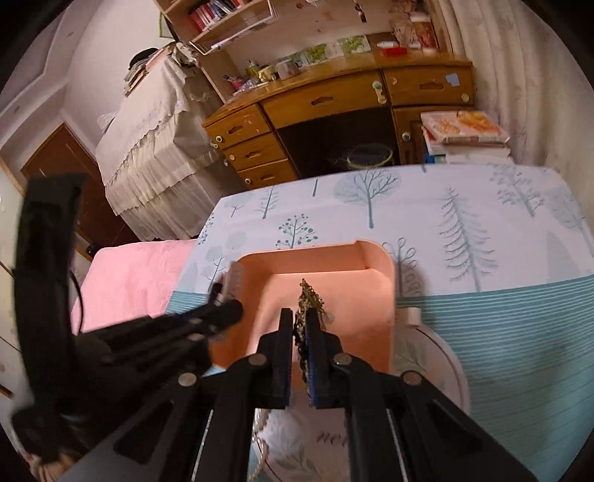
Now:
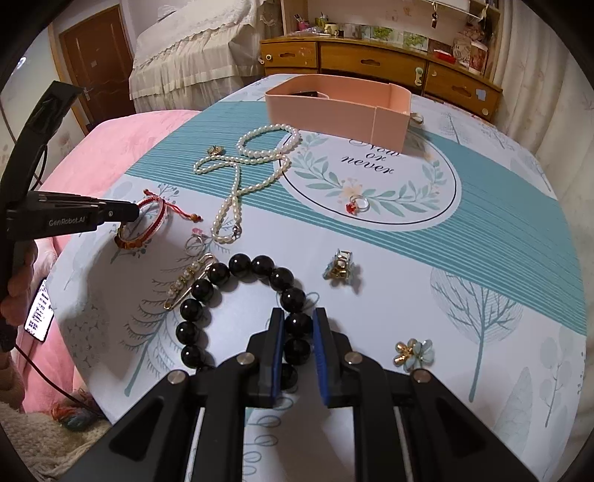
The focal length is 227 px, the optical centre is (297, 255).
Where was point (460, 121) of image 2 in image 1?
[469, 200]
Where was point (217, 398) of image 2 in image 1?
on the gripper
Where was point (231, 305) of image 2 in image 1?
out of view
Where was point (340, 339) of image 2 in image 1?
on the gripper
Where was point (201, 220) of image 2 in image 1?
out of view
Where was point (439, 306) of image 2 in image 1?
out of view
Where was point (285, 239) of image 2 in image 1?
out of view
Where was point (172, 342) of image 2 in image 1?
out of view
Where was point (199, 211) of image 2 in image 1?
out of view
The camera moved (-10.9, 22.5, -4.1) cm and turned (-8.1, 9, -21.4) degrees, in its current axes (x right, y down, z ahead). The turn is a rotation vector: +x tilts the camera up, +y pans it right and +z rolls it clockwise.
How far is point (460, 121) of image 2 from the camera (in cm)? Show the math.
Match in image 1: (469, 200)
Lens distortion: too large to triangulate
Depth ≈ 28.2 cm
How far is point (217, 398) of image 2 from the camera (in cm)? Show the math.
Match in image 1: it moves with the camera, so can't triangulate
Depth ≈ 5.7 cm
